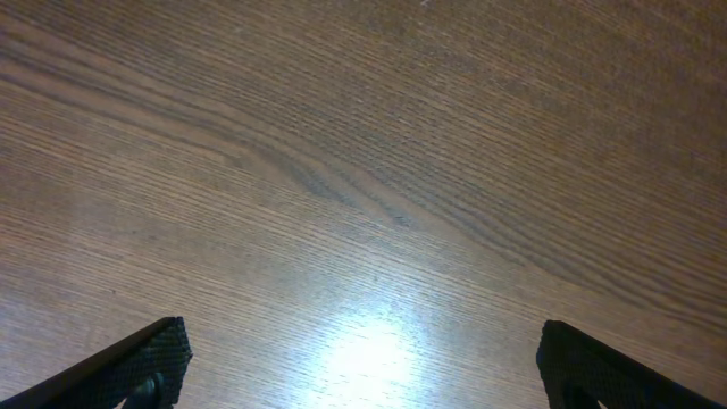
the spot at pixel (688, 195) depth (from camera) = 21.8 centimeters
camera depth of the spot at pixel (501, 161) = 20.4 centimeters
the spot at pixel (128, 245) / the spot at pixel (389, 67) distance = 16.9 centimeters
camera-to-spot at pixel (389, 67) distance = 18.8 centimeters
camera range to the spot at pixel (128, 245) = 20.0 centimeters
